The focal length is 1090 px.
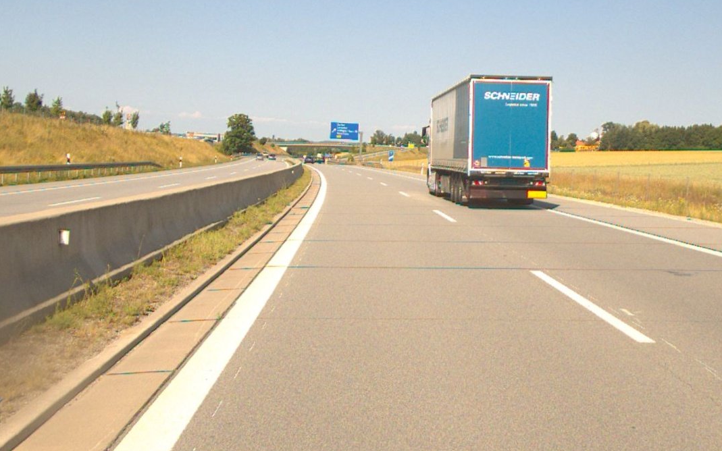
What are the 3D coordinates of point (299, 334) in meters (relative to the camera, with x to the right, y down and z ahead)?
(-0.53, 0.90, 9.62)

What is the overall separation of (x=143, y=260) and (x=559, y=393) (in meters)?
8.03

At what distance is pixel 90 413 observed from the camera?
6826 mm

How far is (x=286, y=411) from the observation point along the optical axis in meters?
6.68

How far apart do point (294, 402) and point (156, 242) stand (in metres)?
8.77

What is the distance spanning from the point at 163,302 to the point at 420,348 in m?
3.57

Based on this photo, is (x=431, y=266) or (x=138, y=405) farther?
(x=431, y=266)

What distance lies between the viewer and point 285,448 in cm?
592

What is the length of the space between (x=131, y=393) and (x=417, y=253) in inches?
414

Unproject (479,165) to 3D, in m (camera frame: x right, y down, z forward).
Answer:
(3.54, -1.70, 32.46)

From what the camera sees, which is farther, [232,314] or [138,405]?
[232,314]

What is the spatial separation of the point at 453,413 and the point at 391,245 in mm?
12533

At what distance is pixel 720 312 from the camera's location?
438 inches

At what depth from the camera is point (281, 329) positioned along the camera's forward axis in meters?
9.80

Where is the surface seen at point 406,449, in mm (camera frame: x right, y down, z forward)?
(241, 1116, 5803)

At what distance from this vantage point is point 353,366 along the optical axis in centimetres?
807

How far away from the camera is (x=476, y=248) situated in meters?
18.7

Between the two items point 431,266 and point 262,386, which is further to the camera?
point 431,266

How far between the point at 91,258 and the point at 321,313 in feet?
9.12

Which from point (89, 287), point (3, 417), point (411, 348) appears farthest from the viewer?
point (89, 287)

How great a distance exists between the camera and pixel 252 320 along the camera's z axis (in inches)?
410

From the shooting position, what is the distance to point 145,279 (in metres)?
13.2

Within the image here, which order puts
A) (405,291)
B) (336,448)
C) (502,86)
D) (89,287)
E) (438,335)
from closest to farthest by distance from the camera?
(336,448) < (438,335) < (89,287) < (405,291) < (502,86)
